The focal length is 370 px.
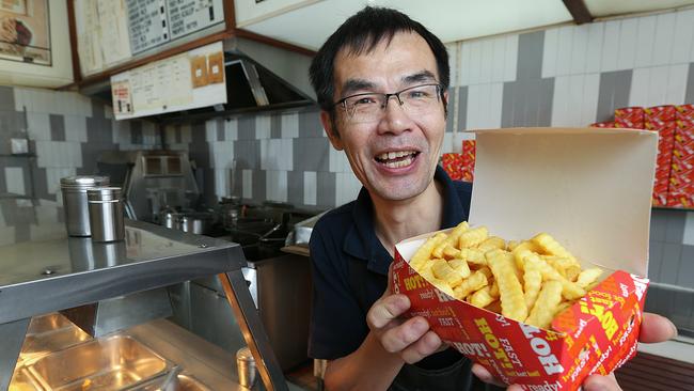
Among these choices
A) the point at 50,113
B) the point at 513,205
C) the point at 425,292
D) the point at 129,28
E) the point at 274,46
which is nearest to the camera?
the point at 425,292

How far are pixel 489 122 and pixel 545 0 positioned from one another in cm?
76

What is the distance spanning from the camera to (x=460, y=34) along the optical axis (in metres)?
2.32

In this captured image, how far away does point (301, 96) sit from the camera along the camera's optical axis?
3.06 meters

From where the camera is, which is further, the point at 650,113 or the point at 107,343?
the point at 650,113

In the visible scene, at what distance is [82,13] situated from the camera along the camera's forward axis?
4.01 metres

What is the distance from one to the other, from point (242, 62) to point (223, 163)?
1712 mm

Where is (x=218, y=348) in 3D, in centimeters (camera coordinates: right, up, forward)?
(-46, -55, 133)

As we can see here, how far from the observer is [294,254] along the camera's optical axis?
2.73 meters

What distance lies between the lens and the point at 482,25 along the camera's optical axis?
215 cm

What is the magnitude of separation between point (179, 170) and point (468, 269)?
4.20 m

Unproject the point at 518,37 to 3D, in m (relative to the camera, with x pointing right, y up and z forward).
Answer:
(1.03, 0.94, 2.22)

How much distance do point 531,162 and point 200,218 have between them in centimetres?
314

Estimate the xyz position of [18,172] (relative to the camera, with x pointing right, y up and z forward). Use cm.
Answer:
(-376, 26, 425)

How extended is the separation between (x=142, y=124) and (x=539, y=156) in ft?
17.7

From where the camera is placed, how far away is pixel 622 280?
0.66m

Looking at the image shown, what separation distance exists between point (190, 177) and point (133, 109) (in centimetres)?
96

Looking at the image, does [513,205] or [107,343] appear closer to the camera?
[513,205]

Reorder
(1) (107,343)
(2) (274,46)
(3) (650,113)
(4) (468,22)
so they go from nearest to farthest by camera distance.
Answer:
(1) (107,343) → (3) (650,113) → (4) (468,22) → (2) (274,46)

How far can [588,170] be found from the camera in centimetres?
81

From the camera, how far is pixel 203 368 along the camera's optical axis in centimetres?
130

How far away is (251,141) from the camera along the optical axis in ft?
12.8

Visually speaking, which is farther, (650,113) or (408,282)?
(650,113)
